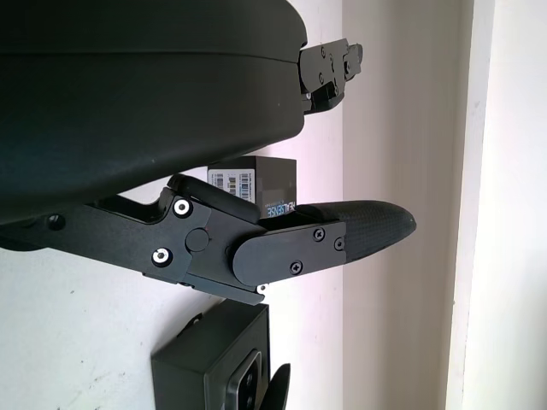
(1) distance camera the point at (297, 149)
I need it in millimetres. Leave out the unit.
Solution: 248
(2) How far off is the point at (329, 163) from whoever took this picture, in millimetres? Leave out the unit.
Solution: 312
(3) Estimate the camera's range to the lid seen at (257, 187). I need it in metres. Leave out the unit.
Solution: 0.148
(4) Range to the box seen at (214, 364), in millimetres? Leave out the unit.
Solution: 128
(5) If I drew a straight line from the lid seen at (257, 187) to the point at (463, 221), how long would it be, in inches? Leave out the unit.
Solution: 9.8
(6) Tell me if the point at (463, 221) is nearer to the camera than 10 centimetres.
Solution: no
